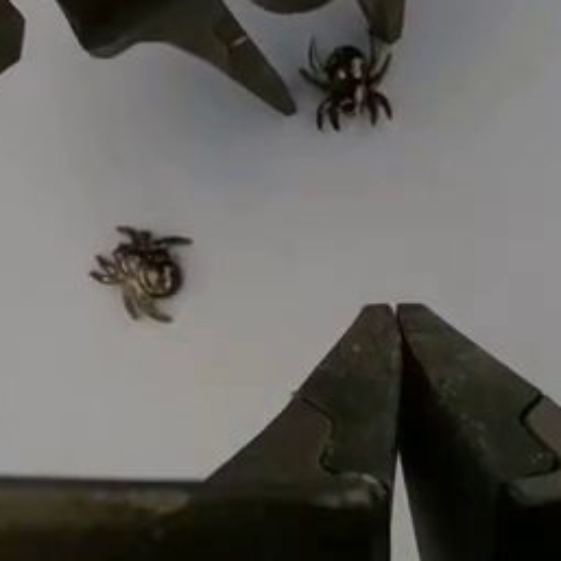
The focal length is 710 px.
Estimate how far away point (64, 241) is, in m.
0.217
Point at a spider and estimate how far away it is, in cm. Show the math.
Pixel: (350, 79)
Edge pixels: (344, 45), (347, 119)
Span in the image = √((347 - 344)² + (119 - 45)²) = 74 px
Actual span ≈ 2.4 cm
Depth = focal length × actual span / span in the image = 710 × 2.4 / 74 = 23.0 cm
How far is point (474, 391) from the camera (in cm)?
7.4
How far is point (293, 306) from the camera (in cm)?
20.4
